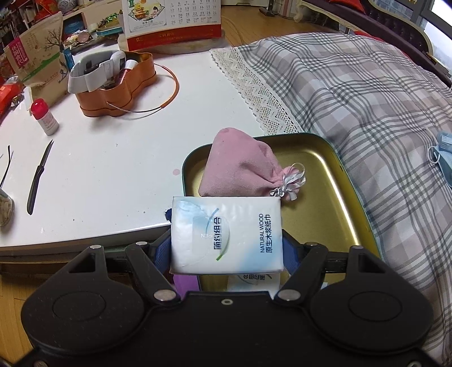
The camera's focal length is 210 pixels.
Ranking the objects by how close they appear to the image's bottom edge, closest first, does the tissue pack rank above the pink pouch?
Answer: yes
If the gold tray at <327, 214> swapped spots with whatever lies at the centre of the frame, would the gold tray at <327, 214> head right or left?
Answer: left
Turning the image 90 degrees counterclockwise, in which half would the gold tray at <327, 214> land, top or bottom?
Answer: top
